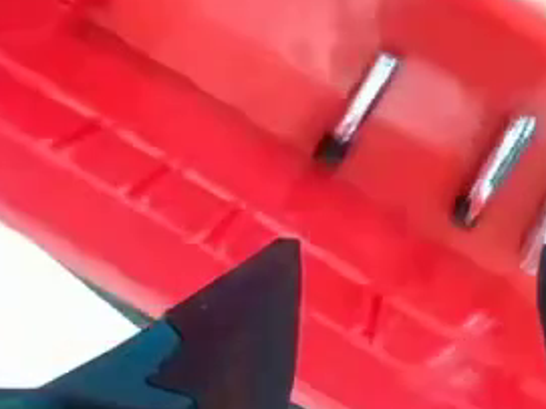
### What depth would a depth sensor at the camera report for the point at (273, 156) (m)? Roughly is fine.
The point at (273, 156) sits about 0.22 m away.

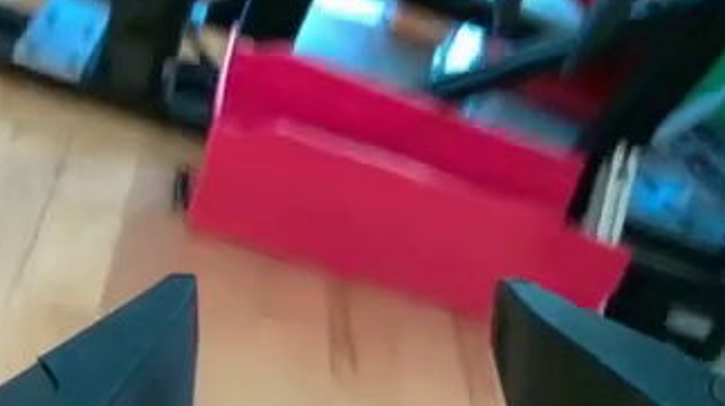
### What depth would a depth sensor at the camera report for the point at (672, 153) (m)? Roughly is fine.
The point at (672, 153) sits about 2.05 m away.

